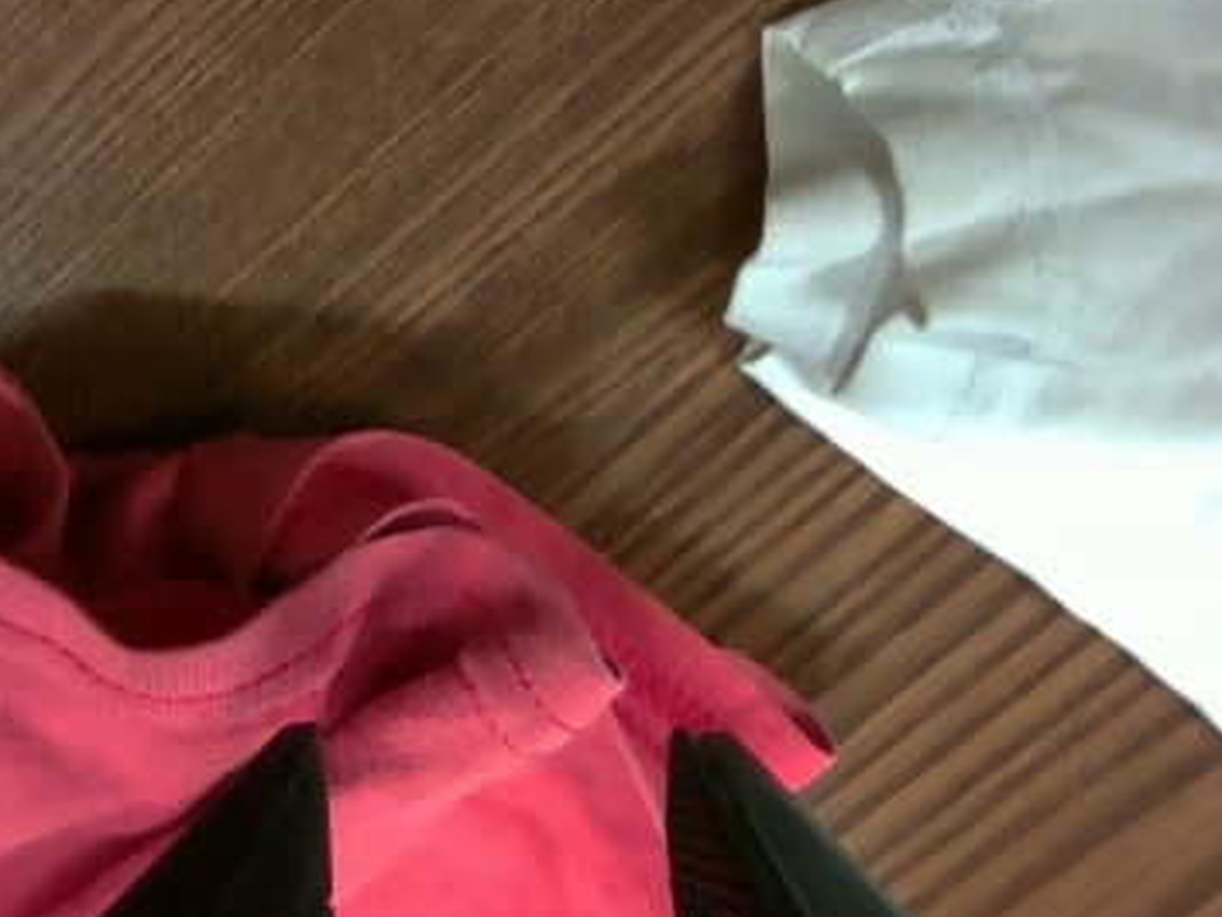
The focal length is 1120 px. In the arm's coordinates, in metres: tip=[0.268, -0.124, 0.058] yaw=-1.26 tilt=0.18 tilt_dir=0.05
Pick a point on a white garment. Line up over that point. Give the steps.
White garment: at (1189, 286)
Where the gripper would land: (510, 581)
Error right in the image ≈ 0.087 m
Error up in the image ≈ 0.033 m
Image right, in the arm's axes = (cos(yaw), sin(yaw)) = (cos(-1.26), sin(-1.26)) = (0.306, -0.952)
Image up, in the arm's axes = (-sin(yaw), cos(yaw)) = (0.952, 0.306)
Move = error right * image right + error up * image up = 0.087 * (0.306, -0.952) + 0.033 * (0.952, 0.306) = (0.058, -0.073) m
Goal = tip + move = (0.268, -0.124) + (0.058, -0.073) = (0.326, -0.197) m
Length of the move = sqrt(0.058^2 + (-0.073)^2) = 0.093 m
Lined up before moving (within 0.02 m)? 0.093 >= 0.02, so no
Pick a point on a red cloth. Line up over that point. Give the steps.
Red cloth: at (49, 626)
Where the gripper would land: (510, 581)
Error right in the image ≈ -0.054 m
Error up in the image ≈ -0.004 m
Image right, in the arm's axes = (cos(yaw), sin(yaw)) = (cos(-1.26), sin(-1.26)) = (0.306, -0.952)
Image up, in the arm's axes = (-sin(yaw), cos(yaw)) = (0.952, 0.306)
Move = error right * image right + error up * image up = -0.054 * (0.306, -0.952) + (-0.004) * (0.952, 0.306) = (-0.020, 0.050) m
Goal = tip + move = (0.268, -0.124) + (-0.020, 0.050) = (0.248, -0.074) m
Length of the move = sqrt((-0.020)^2 + 0.050^2) = 0.054 m
Lined up before moving (within 0.02 m)? 0.054 >= 0.02, so no
